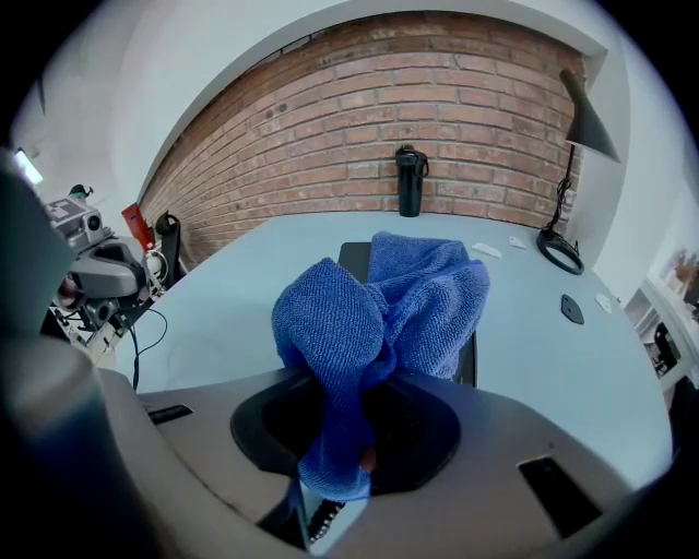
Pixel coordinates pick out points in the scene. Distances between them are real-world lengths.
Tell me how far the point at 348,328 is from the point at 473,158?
612mm

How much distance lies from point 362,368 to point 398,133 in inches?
23.97

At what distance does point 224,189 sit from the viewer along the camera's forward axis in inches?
29.98

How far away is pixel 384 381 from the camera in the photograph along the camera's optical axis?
0.246 feet

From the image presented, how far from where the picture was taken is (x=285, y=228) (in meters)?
0.566

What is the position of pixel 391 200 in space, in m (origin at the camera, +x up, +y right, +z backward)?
(0.277, 0.151, -0.544)

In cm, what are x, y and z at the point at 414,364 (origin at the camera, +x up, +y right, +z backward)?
(-4.9, 3.7, -8.3)

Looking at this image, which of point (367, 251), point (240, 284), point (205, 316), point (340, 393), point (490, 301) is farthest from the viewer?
point (240, 284)

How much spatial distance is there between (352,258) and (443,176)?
50.9 centimetres

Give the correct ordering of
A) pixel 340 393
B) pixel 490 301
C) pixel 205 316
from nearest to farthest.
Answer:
pixel 340 393
pixel 490 301
pixel 205 316

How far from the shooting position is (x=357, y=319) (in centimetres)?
8.8

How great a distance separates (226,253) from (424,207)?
697 millimetres

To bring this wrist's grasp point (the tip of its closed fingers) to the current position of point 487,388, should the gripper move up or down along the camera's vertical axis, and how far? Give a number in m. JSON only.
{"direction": "down", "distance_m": 0.061}

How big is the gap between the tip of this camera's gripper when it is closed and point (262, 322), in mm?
183

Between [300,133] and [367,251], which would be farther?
[300,133]

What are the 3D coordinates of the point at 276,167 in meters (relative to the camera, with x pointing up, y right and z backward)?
(0.477, -0.310, -0.601)

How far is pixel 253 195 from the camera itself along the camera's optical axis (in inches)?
28.64

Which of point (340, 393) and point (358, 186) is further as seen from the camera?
point (358, 186)

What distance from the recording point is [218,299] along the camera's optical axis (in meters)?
0.296

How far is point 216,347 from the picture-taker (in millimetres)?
204

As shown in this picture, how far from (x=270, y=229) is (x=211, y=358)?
0.515 metres

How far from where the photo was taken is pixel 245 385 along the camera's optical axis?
0.184 feet

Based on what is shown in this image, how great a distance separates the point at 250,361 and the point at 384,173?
24.10 inches

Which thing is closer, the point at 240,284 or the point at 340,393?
the point at 340,393

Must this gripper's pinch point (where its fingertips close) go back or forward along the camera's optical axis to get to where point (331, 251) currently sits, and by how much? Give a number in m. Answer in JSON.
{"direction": "forward", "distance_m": 0.274}

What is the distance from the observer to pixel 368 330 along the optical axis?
0.086 meters

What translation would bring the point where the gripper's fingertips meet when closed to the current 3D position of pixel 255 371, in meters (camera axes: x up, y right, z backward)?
(-0.064, -0.110, -0.068)
